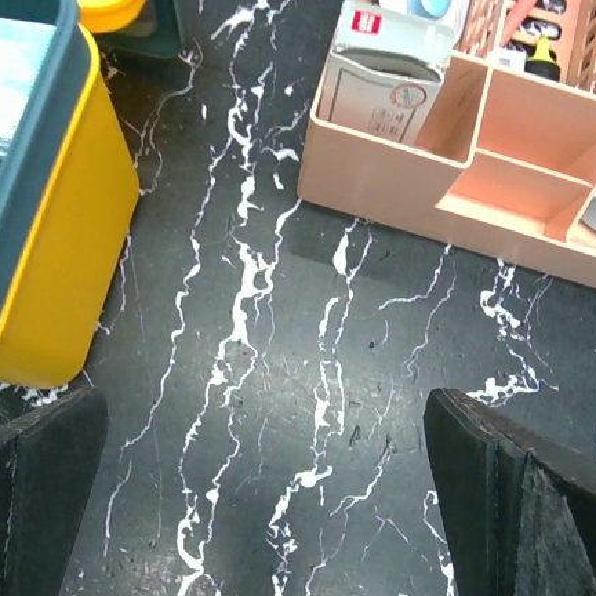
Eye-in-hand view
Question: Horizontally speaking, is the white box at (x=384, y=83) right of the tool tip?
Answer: Yep.

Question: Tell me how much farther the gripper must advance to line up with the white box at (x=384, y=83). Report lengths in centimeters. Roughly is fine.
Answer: About 17 centimeters.

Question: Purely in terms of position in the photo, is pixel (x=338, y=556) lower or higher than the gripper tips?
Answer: Lower.

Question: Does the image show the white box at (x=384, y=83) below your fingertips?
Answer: Nope.

